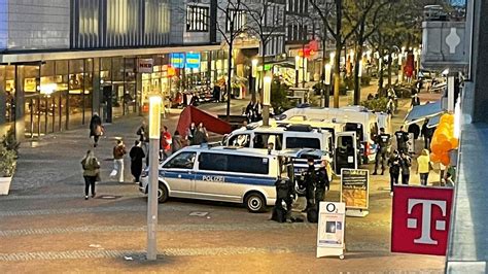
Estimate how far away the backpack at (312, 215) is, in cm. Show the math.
Endpoints: (312, 207), (312, 223)
Physical span: about 36.0 cm
Span in pixels = 223 - 207 = 16 px
Focal length: about 880 px
Depth = focal length * physical span / span in pixels = 880 * 36.0 / 16 = 1980.0 cm
